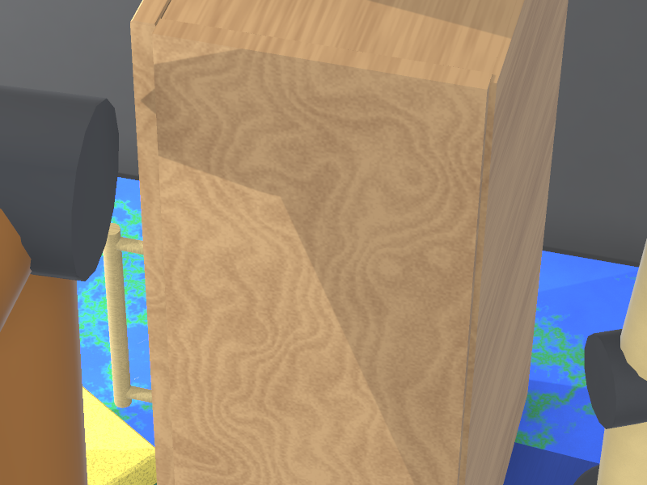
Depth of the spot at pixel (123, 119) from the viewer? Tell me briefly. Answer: Estimated at 1.80 metres.
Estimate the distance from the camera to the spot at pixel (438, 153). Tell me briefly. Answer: The camera is 1.14 metres from the spot at pixel (438, 153).
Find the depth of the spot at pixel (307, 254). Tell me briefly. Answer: Roughly 1.21 metres from the viewpoint.
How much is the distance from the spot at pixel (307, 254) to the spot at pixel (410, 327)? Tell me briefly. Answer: I get 0.07 metres.
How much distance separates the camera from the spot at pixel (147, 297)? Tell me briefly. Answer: About 1.27 metres.
